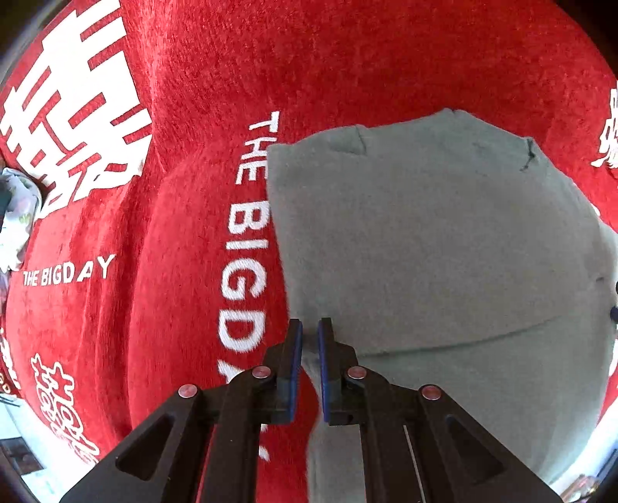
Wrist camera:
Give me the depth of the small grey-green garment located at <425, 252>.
14.9cm.
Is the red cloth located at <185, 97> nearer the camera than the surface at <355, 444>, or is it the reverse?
The surface at <355, 444>.
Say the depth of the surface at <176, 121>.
20.0cm.
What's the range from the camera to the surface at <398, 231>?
15.4cm.
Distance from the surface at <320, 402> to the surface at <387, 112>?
24.8cm.
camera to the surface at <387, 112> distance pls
18.9cm.
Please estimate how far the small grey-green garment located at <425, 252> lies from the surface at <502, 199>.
10.8cm.
